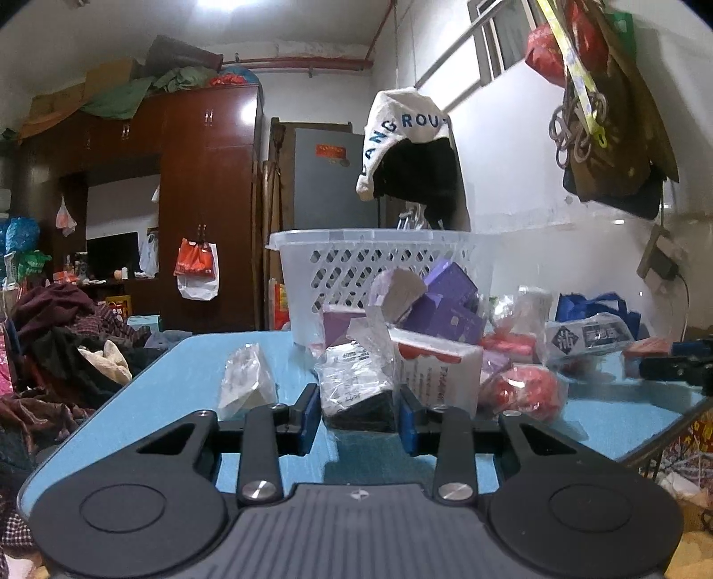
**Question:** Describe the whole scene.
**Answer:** A black gripper is in the foreground over a blue table holding small boxes, plastic-wrapped packets and a white perforated basket. Behind the table are a large dark brown cupboard with things piled on top and a heap of clothes on the left. Bags and cloth items hang along the white wall on the right.

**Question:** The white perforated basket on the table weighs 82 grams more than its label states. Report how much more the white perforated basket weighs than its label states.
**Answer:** It weighs 82 grams more than its label states.

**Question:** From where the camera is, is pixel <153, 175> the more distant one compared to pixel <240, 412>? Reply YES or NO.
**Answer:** YES

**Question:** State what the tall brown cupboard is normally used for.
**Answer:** It is normally used for storing clothes and other household belongings.

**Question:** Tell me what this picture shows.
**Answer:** A black two-fingered gripper reaches toward a plastic-wrapped item on a blue tabletop, with a basket and a pile of small packages behind it in a cluttered room.

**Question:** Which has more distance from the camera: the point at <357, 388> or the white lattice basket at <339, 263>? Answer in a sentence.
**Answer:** The white lattice basket is further away.

